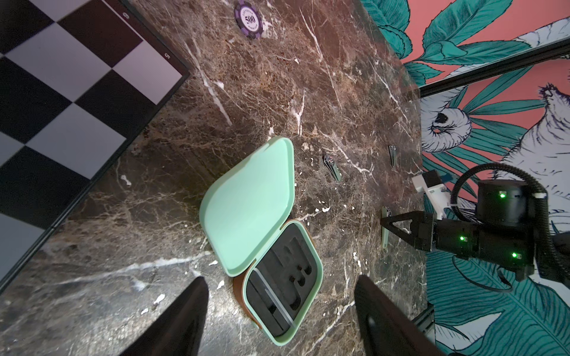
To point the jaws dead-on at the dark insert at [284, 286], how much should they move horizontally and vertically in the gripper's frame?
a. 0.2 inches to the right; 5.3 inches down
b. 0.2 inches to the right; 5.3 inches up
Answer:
a
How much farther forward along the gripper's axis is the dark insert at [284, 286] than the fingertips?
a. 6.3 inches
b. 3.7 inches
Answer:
b
